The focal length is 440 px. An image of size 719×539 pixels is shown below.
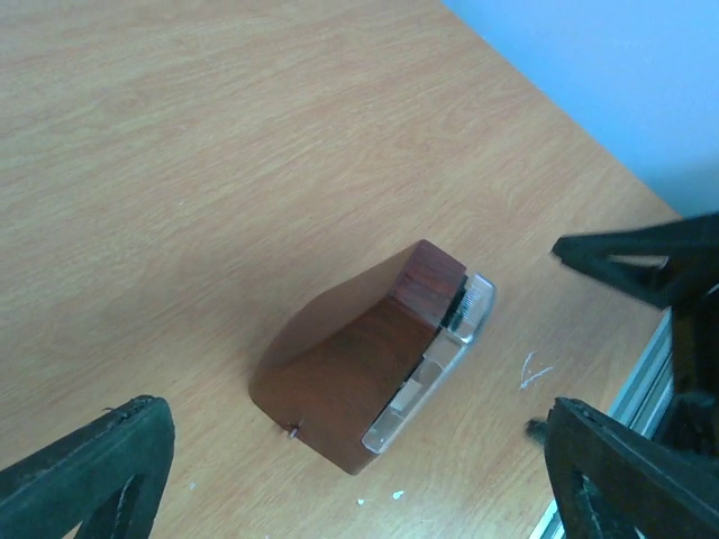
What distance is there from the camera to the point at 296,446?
1.064ft

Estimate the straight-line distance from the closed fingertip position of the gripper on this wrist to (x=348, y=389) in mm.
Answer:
151

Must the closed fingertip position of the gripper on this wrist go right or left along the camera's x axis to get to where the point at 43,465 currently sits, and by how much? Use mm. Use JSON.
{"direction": "left", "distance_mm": 46}

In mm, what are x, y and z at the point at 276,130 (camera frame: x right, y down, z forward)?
(-83, -142, 461)

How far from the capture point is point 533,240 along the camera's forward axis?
49.1 cm

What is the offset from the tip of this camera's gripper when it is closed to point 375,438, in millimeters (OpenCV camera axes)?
(11, 70, 168)

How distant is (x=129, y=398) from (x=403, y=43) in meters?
0.542

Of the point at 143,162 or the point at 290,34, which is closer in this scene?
the point at 143,162

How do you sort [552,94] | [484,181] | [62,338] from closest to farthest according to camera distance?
[62,338]
[484,181]
[552,94]

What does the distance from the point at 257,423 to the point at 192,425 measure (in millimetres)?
46

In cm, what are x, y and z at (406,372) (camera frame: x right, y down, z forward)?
(2.4, 5.0, 20.7)

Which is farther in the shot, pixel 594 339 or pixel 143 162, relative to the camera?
pixel 594 339

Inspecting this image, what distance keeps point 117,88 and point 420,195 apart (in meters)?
0.324

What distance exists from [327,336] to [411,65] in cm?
47.7

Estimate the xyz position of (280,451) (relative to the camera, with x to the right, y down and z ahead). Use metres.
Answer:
(-0.055, 0.135, 0.319)

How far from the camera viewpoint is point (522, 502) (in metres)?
0.351

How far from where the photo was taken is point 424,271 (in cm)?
18.5

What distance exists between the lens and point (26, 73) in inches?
16.04

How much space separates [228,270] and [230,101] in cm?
19.9

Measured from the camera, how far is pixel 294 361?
0.254 meters

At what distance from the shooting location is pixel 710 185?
58.6 cm

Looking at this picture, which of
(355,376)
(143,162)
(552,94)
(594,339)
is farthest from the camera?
(552,94)

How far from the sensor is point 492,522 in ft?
1.107

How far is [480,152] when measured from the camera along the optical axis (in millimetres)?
537

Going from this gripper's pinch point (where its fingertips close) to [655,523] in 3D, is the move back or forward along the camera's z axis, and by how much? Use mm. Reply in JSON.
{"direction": "back", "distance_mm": 35}

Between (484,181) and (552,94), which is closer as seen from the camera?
(484,181)

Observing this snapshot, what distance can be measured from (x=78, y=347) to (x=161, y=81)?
0.928 feet
